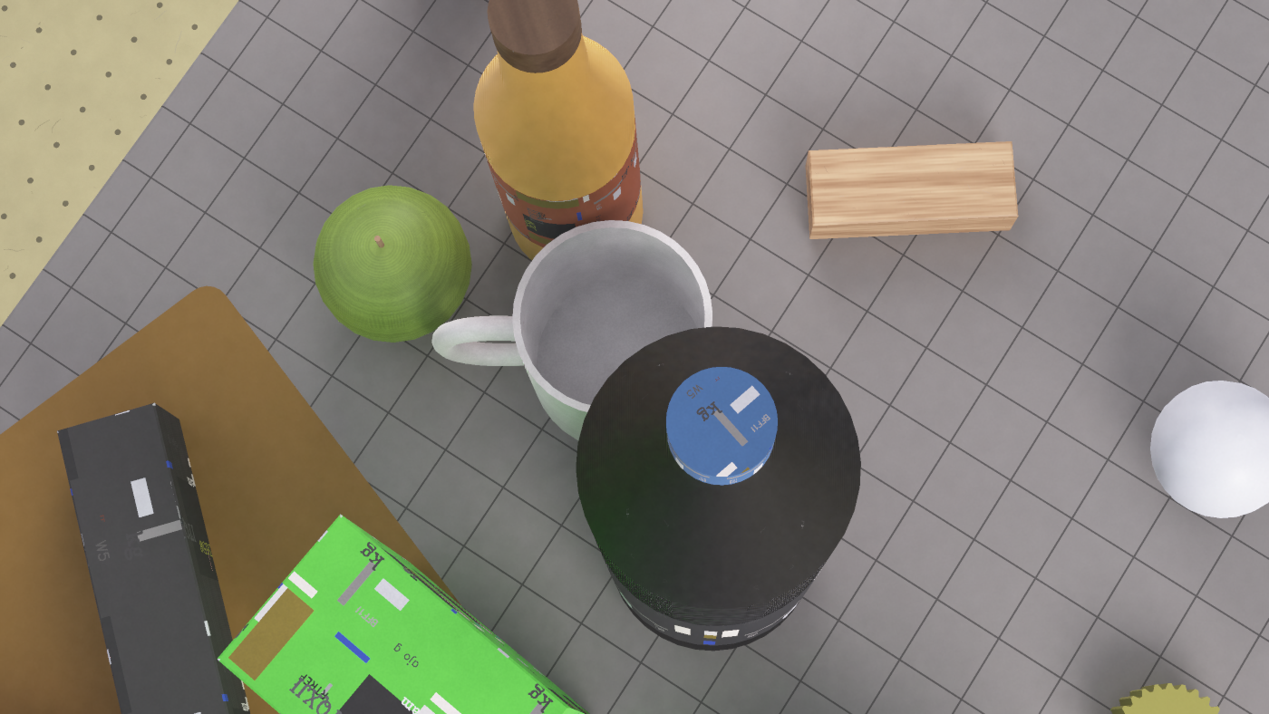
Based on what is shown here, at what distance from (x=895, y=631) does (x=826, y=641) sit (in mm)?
29

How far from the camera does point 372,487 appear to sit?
82.7 centimetres

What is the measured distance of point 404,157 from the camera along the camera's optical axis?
0.858 metres

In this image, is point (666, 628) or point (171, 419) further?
point (171, 419)

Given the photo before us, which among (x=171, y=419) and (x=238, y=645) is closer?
(x=238, y=645)

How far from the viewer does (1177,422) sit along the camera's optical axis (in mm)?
777

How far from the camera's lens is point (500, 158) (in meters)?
0.707

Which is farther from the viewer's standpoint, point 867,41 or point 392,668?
point 867,41

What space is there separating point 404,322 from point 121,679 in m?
0.184

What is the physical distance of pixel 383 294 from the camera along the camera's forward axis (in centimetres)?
78.6

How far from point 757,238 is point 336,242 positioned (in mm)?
186

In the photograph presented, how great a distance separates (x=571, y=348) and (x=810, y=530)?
0.926 feet

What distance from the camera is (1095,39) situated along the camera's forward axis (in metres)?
0.859

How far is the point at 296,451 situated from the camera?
83.1 centimetres

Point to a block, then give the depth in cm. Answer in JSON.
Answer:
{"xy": [911, 190], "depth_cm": 82.3}

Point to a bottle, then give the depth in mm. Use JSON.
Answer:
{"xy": [556, 123], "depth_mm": 679}

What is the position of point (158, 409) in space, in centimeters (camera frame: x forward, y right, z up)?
(79.9, -19.9, -2.2)

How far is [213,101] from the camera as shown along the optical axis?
0.866m

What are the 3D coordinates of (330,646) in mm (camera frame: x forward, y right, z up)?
(648, -103, -98)
